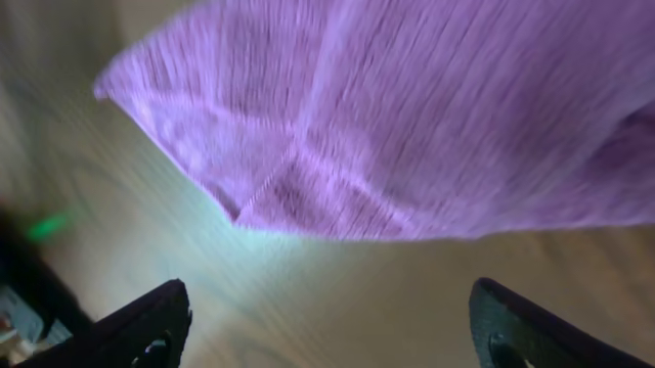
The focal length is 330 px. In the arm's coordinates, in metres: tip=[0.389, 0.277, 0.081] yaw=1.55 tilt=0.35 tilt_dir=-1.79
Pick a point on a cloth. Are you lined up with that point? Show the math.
Cloth: pixel (410, 122)
Going straight down, the gripper lands at: (383, 192)
Gap right in the image ≈ 0.010 m
Gap up in the image ≈ 0.038 m
Image right, in the arm's axes = (cos(yaw), sin(yaw)) = (cos(1.55), sin(1.55)) = (0.021, 1.000)
Image up, in the arm's axes = (-sin(yaw), cos(yaw)) = (-1.000, 0.021)
Move = gap right · image right + gap up · image up = 0.010 · (0.021, 1.000) + 0.038 · (-1.000, 0.021) = (-0.038, 0.011) m
Goal = tip + move = (0.389, 0.277) + (-0.038, 0.011) = (0.351, 0.288) m
Distance to move = √((-0.038)² + 0.011²) = 0.040 m
Lined up (within 0.02 m)? 0.040 ≥ 0.02, so no
